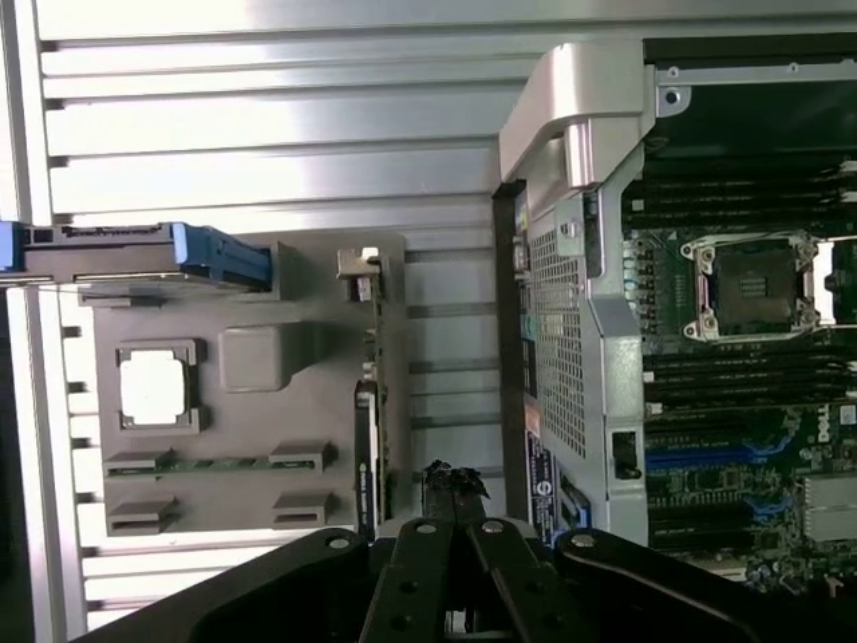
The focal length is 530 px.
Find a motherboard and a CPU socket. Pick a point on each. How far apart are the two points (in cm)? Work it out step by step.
Motherboard: at (739, 253), depth ~ 36.4 cm
CPU socket: at (757, 280), depth ~ 36.5 cm
Gap across the image ~ 2.3 cm
Depth gap = 36.5 - 36.4 = 0.1 cm
Distance = sqrt(gap across the image**2 + depth gap**2) = sqrt(2.3**2 + 0.1**2) = 2.3 cm
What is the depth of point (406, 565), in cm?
9.2
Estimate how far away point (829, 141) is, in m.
0.340
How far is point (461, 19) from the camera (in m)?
0.373
